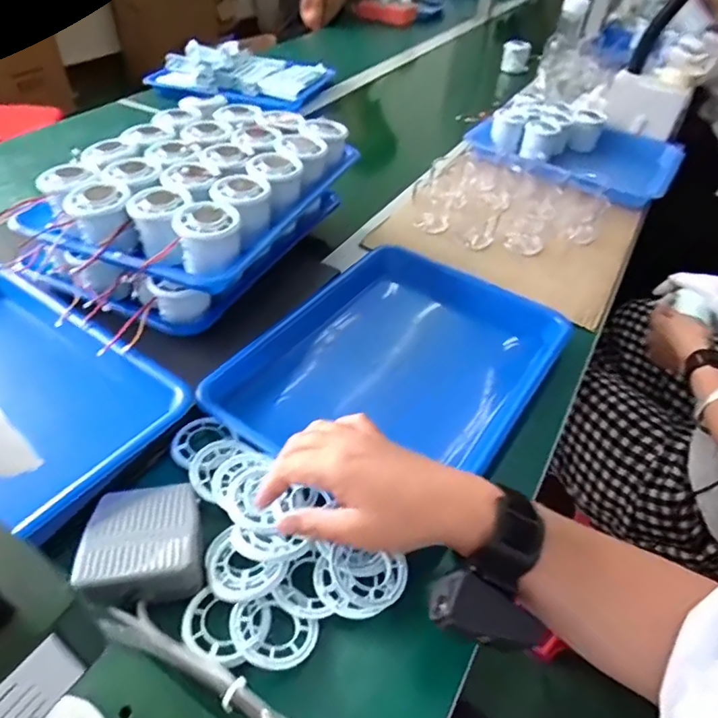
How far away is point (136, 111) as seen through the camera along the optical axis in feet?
3.403

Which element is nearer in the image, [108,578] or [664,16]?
[108,578]

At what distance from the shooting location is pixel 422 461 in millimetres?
354

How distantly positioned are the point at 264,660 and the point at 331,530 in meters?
0.089

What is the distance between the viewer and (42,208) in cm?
54.4

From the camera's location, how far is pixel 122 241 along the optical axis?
510 millimetres

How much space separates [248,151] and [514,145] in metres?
0.543

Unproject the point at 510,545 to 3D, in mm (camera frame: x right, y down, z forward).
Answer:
(91, 112, 317)

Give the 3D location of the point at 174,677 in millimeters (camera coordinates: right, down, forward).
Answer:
(-103, 179, 298)

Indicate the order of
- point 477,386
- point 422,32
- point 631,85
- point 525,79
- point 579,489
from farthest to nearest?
point 422,32
point 525,79
point 631,85
point 579,489
point 477,386

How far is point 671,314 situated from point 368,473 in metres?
0.626

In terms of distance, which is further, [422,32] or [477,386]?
[422,32]

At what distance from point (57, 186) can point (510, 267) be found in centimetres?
54.2

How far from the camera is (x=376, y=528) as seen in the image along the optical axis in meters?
0.325

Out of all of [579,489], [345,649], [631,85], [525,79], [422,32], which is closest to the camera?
[345,649]

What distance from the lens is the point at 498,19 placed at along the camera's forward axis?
2.097 meters

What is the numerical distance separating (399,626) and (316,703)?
72 millimetres

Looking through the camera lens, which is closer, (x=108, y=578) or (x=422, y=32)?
(x=108, y=578)

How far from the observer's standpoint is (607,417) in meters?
0.810

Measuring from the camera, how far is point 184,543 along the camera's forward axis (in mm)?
367

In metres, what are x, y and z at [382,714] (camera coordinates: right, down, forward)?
(0.015, 0.234, 0.351)

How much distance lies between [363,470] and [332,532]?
46mm

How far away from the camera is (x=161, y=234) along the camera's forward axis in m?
0.487
